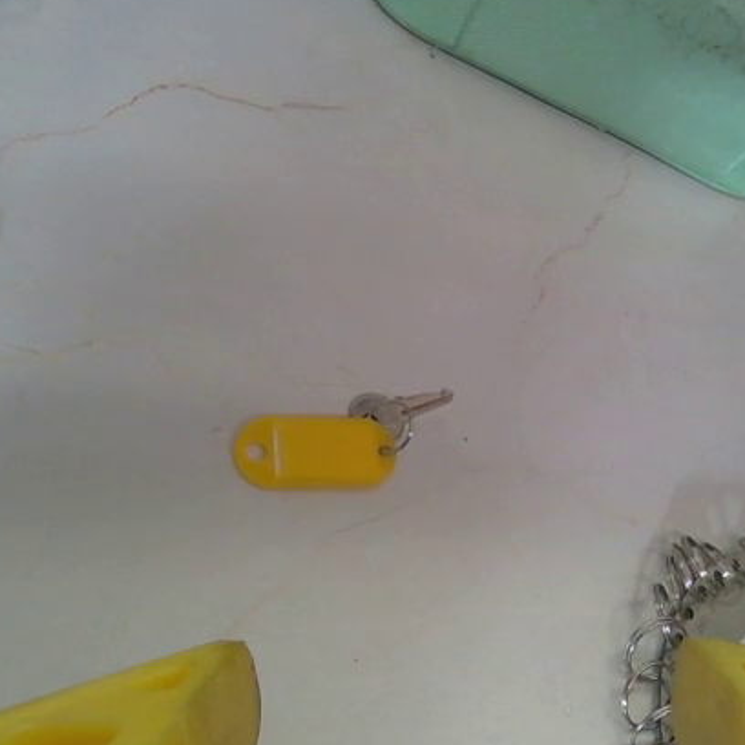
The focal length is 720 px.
### Does the small silver blade seen at (411, 408) lie left or right of the jaws?
I'm going with left.

### Tool tip moves 20 cm along its heading. Still short of the yellow-tagged key seen at (316, 451) afterwards? Yes or no?
No

### Estimate how far the yellow-tagged key seen at (316, 451) sits to the left or right of the gripper tips. [centimeters]
4.3 cm left, more or less.

### How far forward, along the gripper's axis, is the small silver blade seen at (411, 408) from the tips of the jaws (centimeters)?
14.6 cm more.

